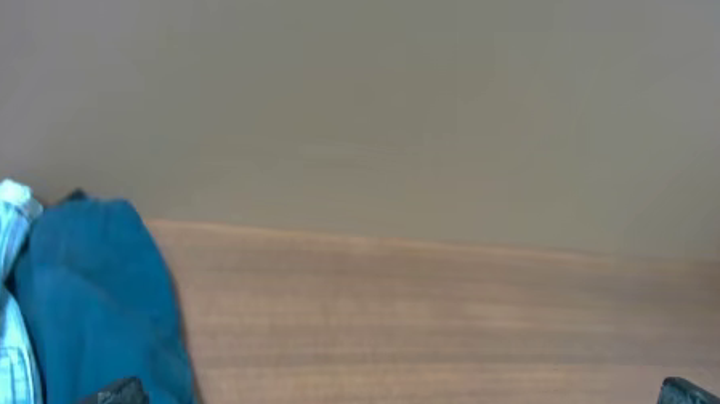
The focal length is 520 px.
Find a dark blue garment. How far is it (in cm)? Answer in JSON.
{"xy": [93, 290], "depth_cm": 37.6}
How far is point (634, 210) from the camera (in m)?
0.71
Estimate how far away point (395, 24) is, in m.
0.54
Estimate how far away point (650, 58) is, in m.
0.60
